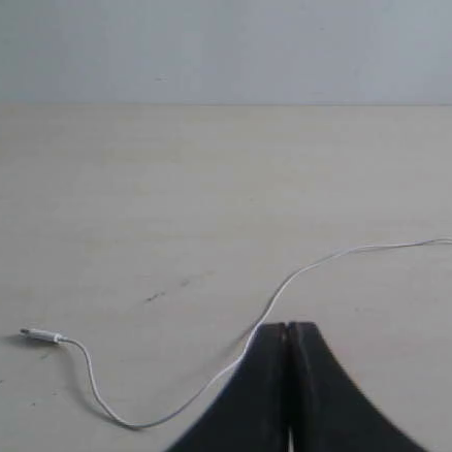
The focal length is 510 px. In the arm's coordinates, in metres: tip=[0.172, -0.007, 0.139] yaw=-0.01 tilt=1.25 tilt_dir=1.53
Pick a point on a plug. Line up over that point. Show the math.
Plug: at (40, 334)
Where the gripper would land: below the picture
Gap right in the picture ≈ -0.142 m
Gap up in the picture ≈ 0.144 m
Picture right, in the arm's axes = (cos(yaw), sin(yaw)) = (cos(-0.01), sin(-0.01)) = (1.000, -0.010)
Picture up, in the arm's axes = (-sin(yaw), cos(yaw)) = (0.010, 1.000)
Move = gap right × picture right + gap up × picture up = -0.142 × (1.000, -0.010) + 0.144 × (0.010, 1.000) = (-0.141, 0.145) m
New position = tip + move = (0.172, -0.007) + (-0.141, 0.145) = (0.031, 0.138) m
Distance to move = √((-0.141)² + 0.145²) = 0.202 m
Lined up before the move (within 0.02 m)? 0.202 ≥ 0.02, so no
